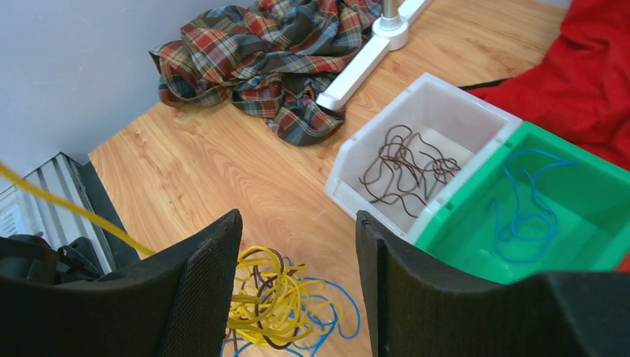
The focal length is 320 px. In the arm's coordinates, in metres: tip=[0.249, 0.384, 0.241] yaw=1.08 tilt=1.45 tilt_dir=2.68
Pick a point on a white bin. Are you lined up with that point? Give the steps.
White bin: at (349, 175)
Going straight down, the gripper lands at: (351, 310)
Gap right in the picture ~ 0.010 m
Gap up in the picture ~ 0.143 m
Picture right, in the arm's axes = (cos(yaw), sin(yaw)) = (cos(1.08), sin(1.08)) = (0.471, 0.882)
Picture up, in the arm's axes = (-sin(yaw), cos(yaw)) = (-0.882, 0.471)
Move = gap right * picture right + gap up * picture up = 0.010 * (0.471, 0.882) + 0.143 * (-0.882, 0.471) = (-0.121, 0.076) m
Target = tip + move = (0.249, 0.384) + (-0.121, 0.076) = (0.128, 0.460) m
Distance to move = sqrt((-0.121)**2 + 0.076**2) = 0.143 m
Lined up (within 0.02 m)? 0.143 >= 0.02, so no
